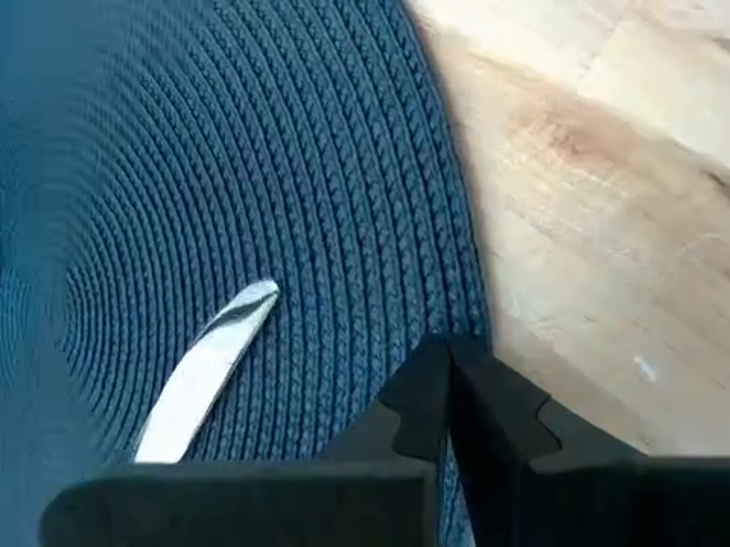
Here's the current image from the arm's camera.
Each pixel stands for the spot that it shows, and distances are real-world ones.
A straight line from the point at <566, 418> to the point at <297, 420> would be 7 centimeters long.
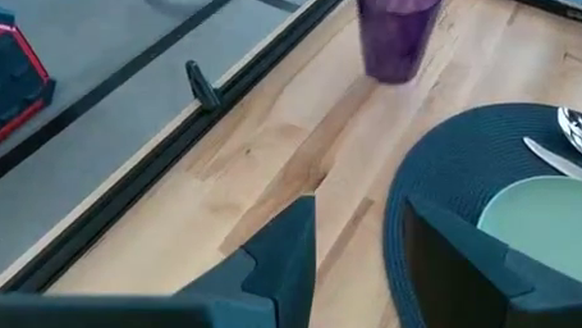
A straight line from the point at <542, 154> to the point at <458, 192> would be 12 centimeters long.
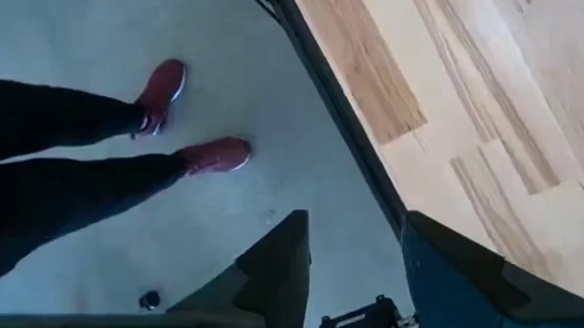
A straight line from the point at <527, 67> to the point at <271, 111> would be 95 centimeters long.
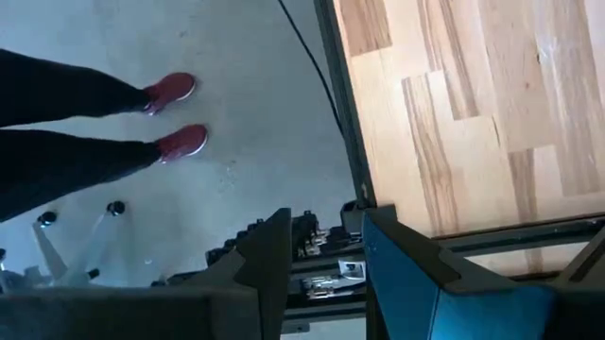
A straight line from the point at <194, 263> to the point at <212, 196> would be 30 centimeters long.
